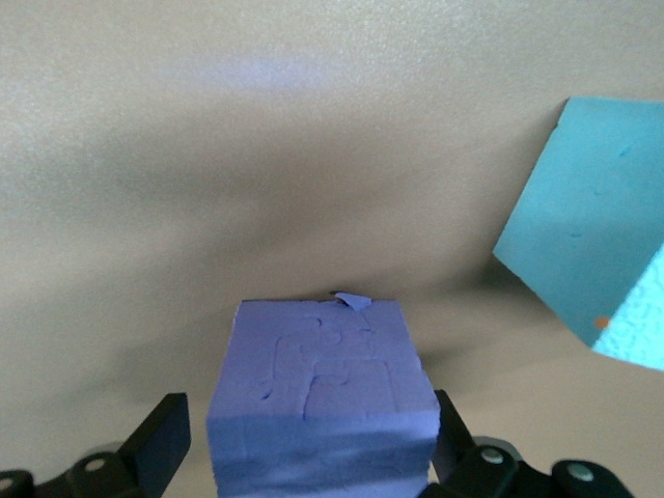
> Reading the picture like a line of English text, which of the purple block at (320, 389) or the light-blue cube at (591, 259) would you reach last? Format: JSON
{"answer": "the light-blue cube"}
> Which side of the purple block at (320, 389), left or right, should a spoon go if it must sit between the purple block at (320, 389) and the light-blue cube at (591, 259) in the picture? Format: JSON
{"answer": "right"}
